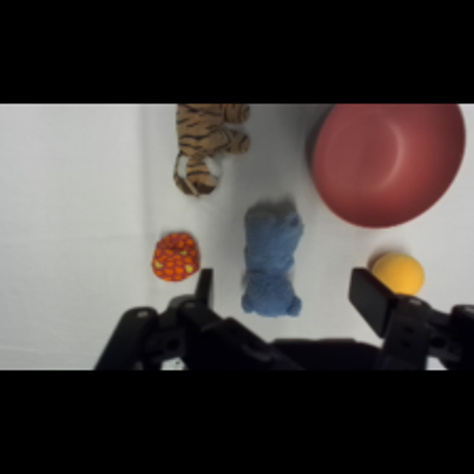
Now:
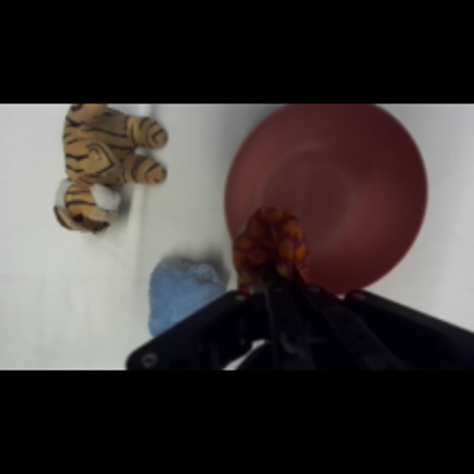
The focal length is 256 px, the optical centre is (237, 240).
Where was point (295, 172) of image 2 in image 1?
[354, 132]
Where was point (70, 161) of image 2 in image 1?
[190, 141]
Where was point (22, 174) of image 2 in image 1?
[131, 153]
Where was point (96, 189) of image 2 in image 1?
[208, 161]
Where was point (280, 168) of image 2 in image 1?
[343, 130]
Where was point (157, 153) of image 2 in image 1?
[244, 127]
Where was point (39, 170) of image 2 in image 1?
[144, 148]
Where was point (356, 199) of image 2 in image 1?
[403, 151]
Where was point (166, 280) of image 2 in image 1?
[264, 226]
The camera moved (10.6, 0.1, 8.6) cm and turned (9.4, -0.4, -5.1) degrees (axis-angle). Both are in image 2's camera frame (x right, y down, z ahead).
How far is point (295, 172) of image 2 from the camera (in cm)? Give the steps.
In image 1: (354, 132)
Lens distortion: small
With the camera's turn undone = (354, 132) rotated by (-9.4, 0.4, 5.1) degrees = (357, 189)
Parallax in x = 357 - 295 = 62 px
Pixels from centre = 357 - 237 = 120 px
Depth = (focal length * move right - pixels from centre * move ahead) / parallax = (256 * 10.6 - 120 * 8.6) / 62 = (2713.6 - 1032) / 62 = 1681.6 / 62 = 27.1 cm
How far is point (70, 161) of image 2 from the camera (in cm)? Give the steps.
In image 1: (190, 141)
Lens distortion: small
With the camera's turn undone = (190, 141) rotated by (-9.4, 0.4, 5.1) degrees = (201, 183)
Parallax in x = 201 - 70 = 131 px
Pixels from centre = 201 - 237 = -36 px
Depth = (focal length * move right - pixels from centre * move ahead) / parallax = (256 * 10.6 - (-36) * 8.6) / 131 = (2713.6 - (-309.6)) / 131 = 3023.2 / 131 = 23.1 cm
